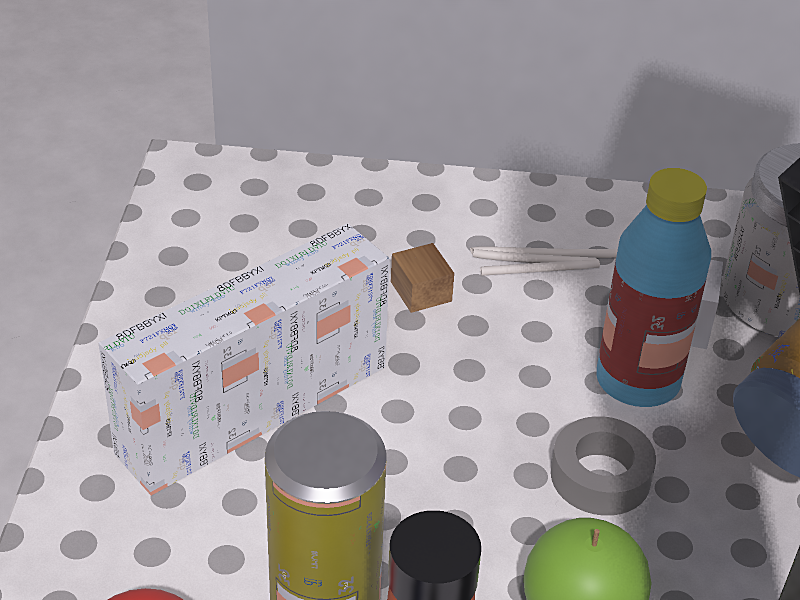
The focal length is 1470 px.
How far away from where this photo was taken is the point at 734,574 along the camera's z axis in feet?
2.50

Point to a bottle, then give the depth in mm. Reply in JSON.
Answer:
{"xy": [656, 293], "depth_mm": 790}

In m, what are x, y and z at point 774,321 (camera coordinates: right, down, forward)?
(0.225, 0.013, 0.882)

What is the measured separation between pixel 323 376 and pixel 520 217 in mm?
214

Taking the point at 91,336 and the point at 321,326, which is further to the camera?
the point at 91,336

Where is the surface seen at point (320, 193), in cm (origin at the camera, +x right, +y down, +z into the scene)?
(-5.3, -7.2, 98.5)

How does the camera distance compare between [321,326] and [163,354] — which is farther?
[321,326]

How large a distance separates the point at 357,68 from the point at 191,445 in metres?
0.55

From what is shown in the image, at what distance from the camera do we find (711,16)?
1192 millimetres

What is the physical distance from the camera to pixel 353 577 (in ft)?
2.17

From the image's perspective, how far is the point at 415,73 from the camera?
1256 mm

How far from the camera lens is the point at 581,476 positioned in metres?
0.78

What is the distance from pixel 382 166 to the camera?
1010 millimetres

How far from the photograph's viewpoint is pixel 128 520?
773 millimetres

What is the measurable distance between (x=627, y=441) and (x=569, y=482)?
44mm

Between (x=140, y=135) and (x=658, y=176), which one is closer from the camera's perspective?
(x=658, y=176)

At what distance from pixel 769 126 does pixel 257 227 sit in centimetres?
51.8

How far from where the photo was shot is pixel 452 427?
2.727 feet
